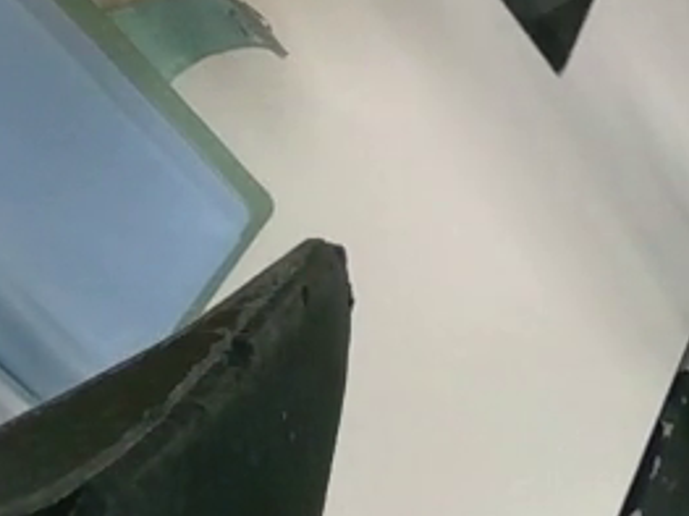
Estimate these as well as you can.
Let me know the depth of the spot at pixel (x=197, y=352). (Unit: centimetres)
Approximately 10.9 cm.
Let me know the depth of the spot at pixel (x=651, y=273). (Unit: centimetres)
Approximately 43.6 cm.
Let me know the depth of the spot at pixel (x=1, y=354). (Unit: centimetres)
Approximately 23.2 cm.
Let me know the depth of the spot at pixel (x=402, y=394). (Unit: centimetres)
Approximately 31.6 cm.
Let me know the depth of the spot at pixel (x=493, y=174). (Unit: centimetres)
Approximately 38.1 cm.
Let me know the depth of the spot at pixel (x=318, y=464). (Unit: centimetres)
Approximately 13.6 cm.
